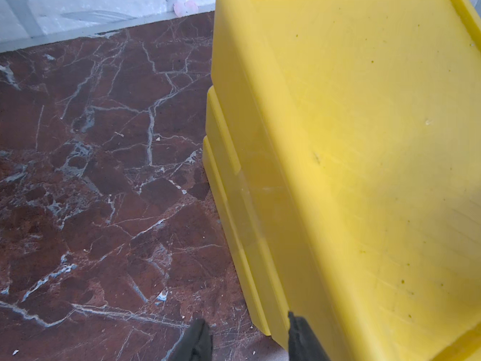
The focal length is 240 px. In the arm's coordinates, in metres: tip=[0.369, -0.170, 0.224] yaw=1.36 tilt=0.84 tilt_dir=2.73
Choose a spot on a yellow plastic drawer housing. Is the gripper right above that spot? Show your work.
Yellow plastic drawer housing: pixel (403, 193)
Spot straight below the gripper: (210, 301)
Offset right in the picture ≈ 0.075 m
Offset up in the picture ≈ 0.056 m
Picture right, in the arm's axes = (cos(yaw), sin(yaw)) = (cos(1.36), sin(1.36)) = (0.209, 0.978)
Picture up, in the arm's axes = (-sin(yaw), cos(yaw)) = (-0.978, 0.209)
Move = offset right × picture right + offset up × picture up = 0.075 × (0.209, 0.978) + 0.056 × (-0.978, 0.209) = (-0.039, 0.085) m
New position = tip + move = (0.369, -0.170) + (-0.039, 0.085) = (0.330, -0.085) m
Distance to move = √((-0.039)² + 0.085²) = 0.094 m
Lined up (within 0.02 m)? 0.094 ≥ 0.02, so no
